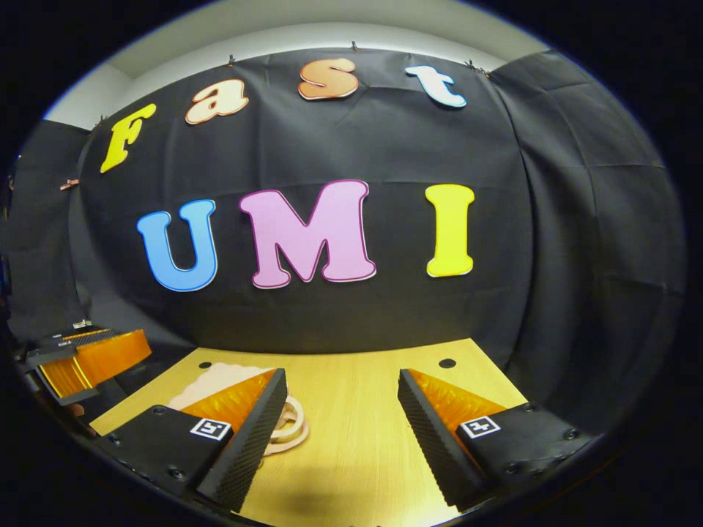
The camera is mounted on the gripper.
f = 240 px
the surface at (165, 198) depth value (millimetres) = 562
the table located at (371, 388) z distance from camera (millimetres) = 580
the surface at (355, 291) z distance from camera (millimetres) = 684
